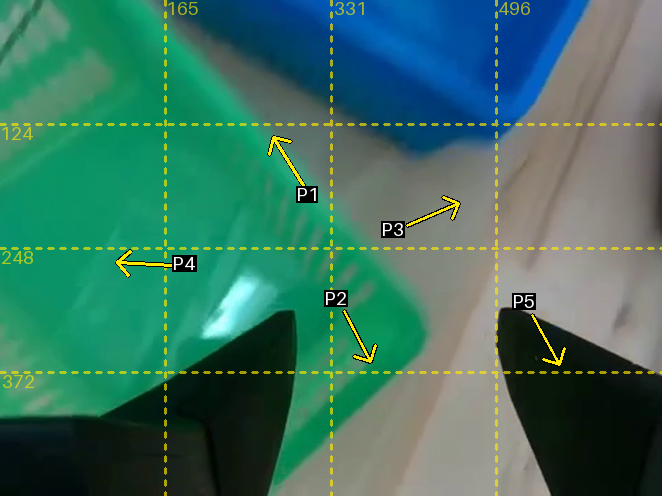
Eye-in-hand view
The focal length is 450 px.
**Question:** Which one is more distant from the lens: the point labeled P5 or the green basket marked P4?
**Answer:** the green basket marked P4

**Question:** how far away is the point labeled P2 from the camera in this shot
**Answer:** approx. 22.0 centimeters

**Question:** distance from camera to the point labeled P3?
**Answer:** approx. 23.3 centimeters

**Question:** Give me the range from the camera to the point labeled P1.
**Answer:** approx. 23.3 centimeters

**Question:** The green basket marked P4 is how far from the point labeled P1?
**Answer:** approx. 9.8 centimeters

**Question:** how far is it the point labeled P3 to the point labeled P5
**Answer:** approx. 16.4 centimeters

